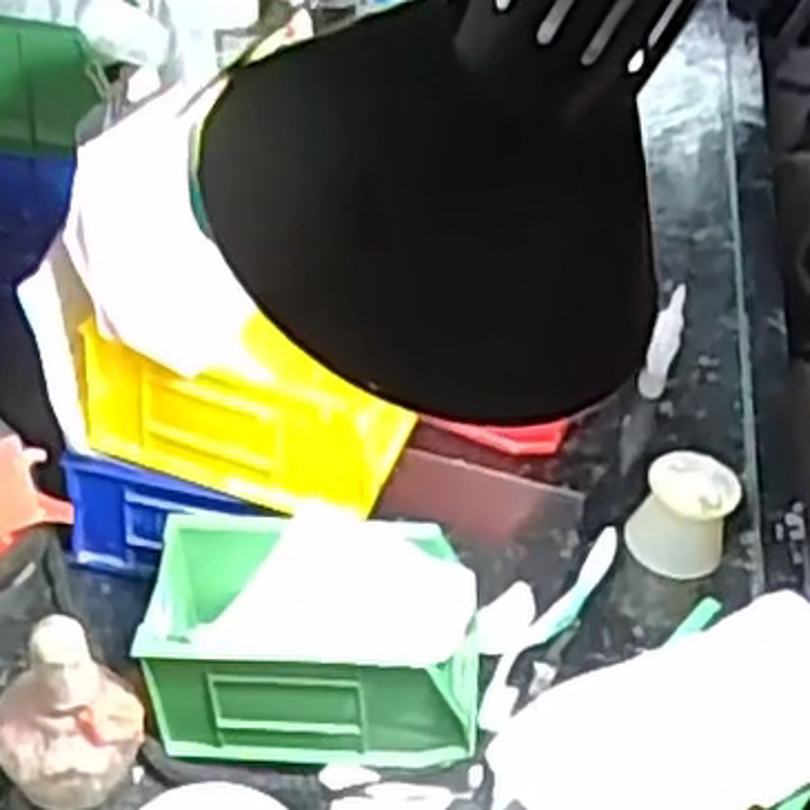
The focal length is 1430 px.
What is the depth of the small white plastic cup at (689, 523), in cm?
90.3
